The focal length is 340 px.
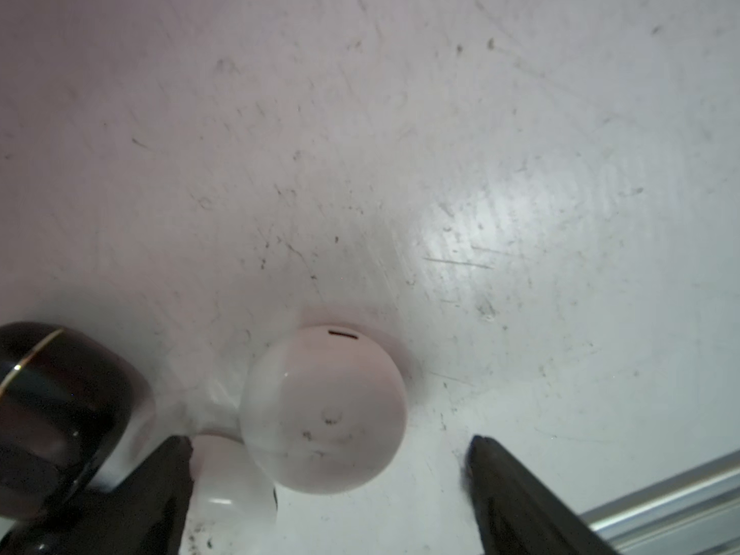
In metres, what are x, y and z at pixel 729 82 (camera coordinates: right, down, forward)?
(0.093, -0.048, 0.101)

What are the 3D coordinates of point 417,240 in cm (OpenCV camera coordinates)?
(1.3, -1.0, 10.1)

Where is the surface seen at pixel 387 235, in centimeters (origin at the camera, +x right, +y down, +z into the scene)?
(0.4, -1.1, 9.9)

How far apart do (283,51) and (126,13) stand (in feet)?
0.12

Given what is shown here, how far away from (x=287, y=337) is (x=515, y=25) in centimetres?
9.7

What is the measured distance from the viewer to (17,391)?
0.248ft

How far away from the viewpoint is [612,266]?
0.11 m

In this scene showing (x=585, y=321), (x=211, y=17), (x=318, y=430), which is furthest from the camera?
(x=585, y=321)

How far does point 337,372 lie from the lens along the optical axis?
94 millimetres

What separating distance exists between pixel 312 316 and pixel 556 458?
0.11m

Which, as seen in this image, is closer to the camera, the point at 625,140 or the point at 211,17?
the point at 211,17

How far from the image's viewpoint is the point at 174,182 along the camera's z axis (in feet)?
0.28

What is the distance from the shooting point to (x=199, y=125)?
0.265 ft

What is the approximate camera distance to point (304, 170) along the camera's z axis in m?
0.09

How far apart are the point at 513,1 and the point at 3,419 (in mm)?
159

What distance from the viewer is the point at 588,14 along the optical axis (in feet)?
0.29

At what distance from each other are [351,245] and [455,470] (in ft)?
0.30

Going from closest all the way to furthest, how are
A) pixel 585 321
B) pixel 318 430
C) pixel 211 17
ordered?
1. pixel 211 17
2. pixel 318 430
3. pixel 585 321

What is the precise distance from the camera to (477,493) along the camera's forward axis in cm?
9.7

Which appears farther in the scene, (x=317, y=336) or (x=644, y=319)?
(x=644, y=319)

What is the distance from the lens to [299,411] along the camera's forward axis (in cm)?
9.4

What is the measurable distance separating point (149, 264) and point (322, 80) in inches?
2.64

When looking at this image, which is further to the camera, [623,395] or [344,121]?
[623,395]
